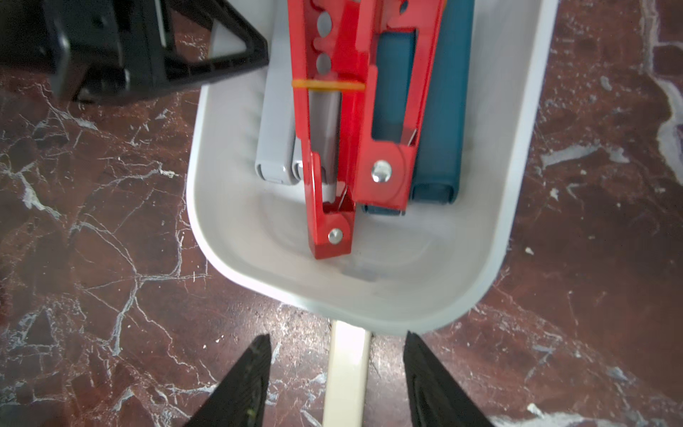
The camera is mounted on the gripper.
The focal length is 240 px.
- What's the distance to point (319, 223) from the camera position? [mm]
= 148
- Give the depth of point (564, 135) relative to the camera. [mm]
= 167
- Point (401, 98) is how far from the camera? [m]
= 0.133
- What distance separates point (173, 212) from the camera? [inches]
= 9.3
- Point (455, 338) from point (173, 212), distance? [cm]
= 27.0
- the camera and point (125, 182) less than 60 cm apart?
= Yes
